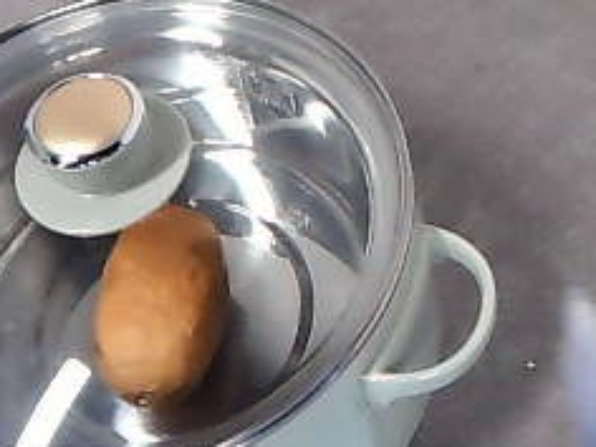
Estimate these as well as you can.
is the oval brown-orange potato thinner than 3.9 cm across
(yes/no)
Answer:
no
I'm curious how long the oval brown-orange potato is. Answer in cm.
Answer:
Approximately 8.6 cm.
Depth to the oval brown-orange potato, please. Answer in cm.
Answer:
It's roughly 47.2 cm from the lens.
